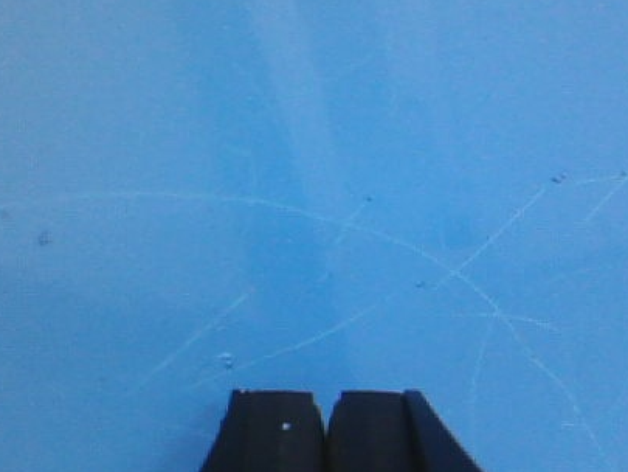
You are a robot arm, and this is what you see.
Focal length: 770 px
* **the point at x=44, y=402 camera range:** 13.5 centimetres
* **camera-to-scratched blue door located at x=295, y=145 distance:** 13.7 centimetres
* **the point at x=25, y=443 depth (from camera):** 13.5 centimetres
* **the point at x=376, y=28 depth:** 13.6 centimetres
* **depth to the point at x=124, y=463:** 13.8 centimetres
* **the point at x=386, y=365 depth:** 14.5 centimetres
